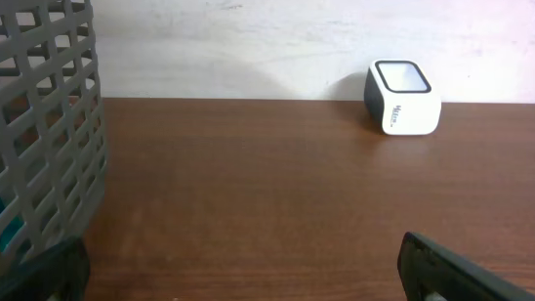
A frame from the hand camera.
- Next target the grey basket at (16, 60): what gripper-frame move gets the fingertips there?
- 0.139m to the left, 0.032m up, 0.121m forward
